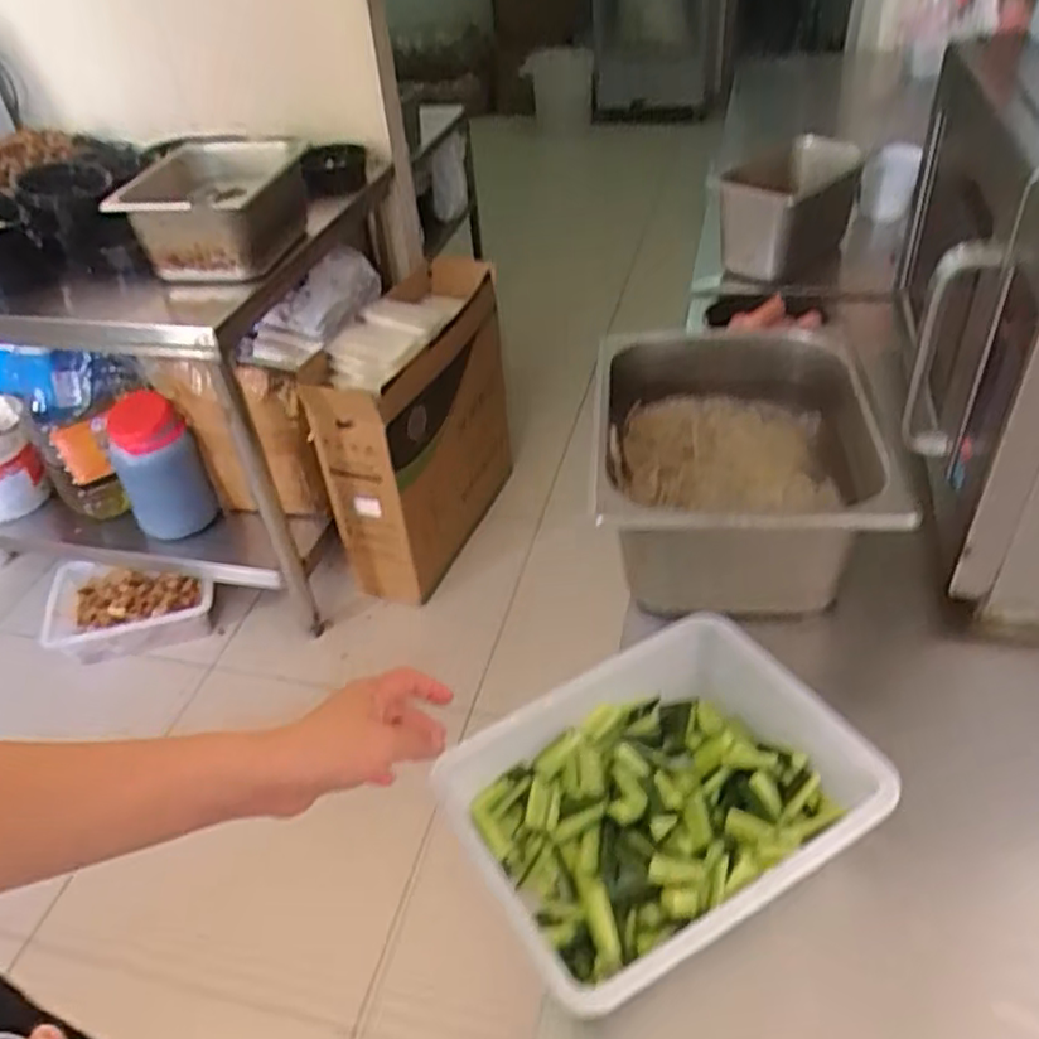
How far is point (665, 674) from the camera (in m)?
0.570
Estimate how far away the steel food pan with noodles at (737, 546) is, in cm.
82.7
